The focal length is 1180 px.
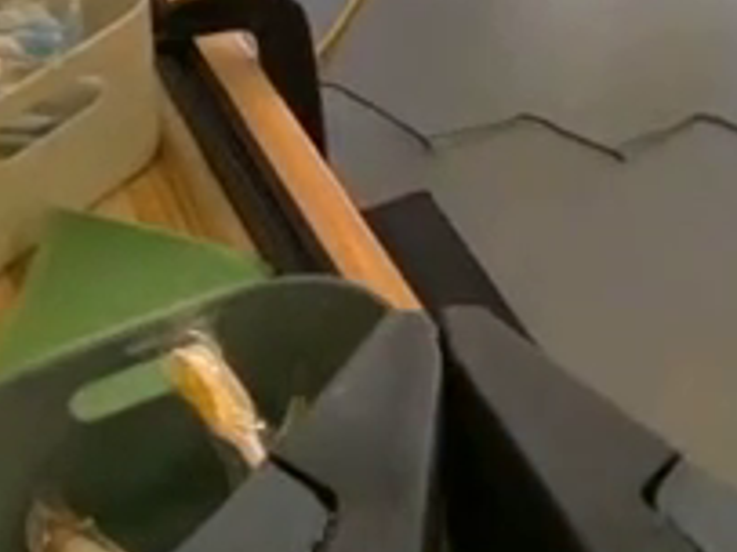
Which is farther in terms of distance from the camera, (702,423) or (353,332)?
(702,423)

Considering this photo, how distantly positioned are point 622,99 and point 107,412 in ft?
5.29

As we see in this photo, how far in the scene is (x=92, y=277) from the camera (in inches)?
17.74

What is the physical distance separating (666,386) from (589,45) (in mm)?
720

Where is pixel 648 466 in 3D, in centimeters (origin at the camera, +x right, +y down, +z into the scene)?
(1.7, 1.1, 7.4)

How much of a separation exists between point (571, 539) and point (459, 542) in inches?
1.04

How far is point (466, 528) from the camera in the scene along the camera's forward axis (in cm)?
9.1

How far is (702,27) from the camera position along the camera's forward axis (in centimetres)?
198.8

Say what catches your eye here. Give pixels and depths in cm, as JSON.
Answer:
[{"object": "grey bin", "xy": [136, 459], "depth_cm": 36.6}]

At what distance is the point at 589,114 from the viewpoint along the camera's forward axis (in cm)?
184.3

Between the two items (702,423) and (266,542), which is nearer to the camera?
(266,542)

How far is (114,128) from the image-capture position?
1.575ft

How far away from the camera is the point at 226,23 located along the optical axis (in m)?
0.55

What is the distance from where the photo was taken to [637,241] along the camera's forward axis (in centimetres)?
164.2

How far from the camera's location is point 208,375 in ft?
1.09

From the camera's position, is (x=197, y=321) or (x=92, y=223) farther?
(x=92, y=223)

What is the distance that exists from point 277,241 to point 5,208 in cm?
10.6

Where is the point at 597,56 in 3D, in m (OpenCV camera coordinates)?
(0.382, -0.370, 1.947)
